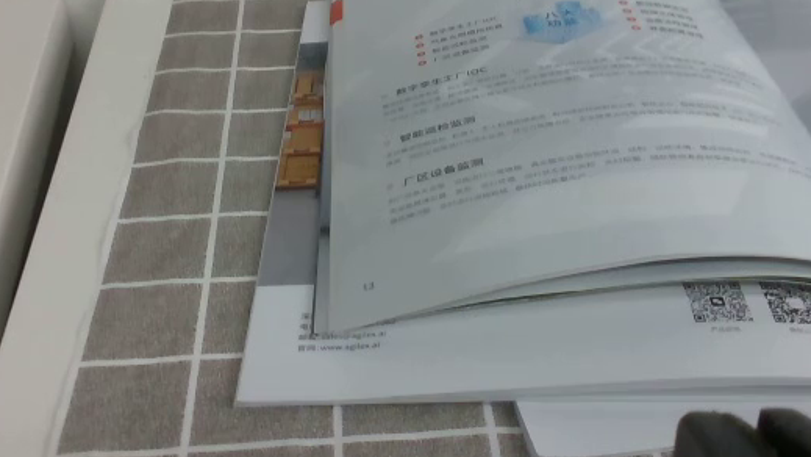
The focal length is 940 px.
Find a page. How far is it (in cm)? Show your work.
Position in the image: (555, 108)
Edge pixels: (331, 136), (780, 93)
Span in pixels = √((780 − 331)² + (136 − 93)²) = 451 px
Real span ≈ 19.6 cm
Distance from the camera = focal length × real span / span in pixels = 940 × 19.6 / 451 = 40.9 cm
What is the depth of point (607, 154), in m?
0.363
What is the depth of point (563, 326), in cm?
32.4
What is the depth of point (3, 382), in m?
0.332
